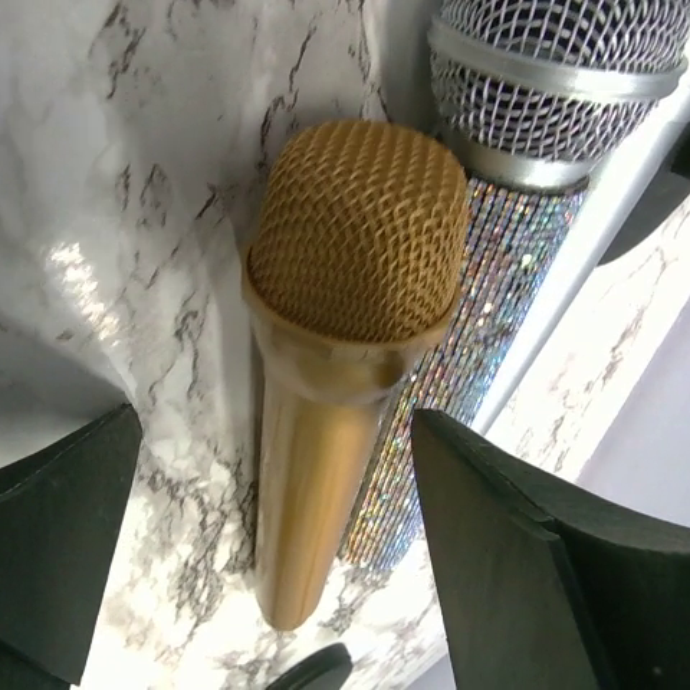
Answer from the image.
left or right the gold microphone at <335, 388> = right
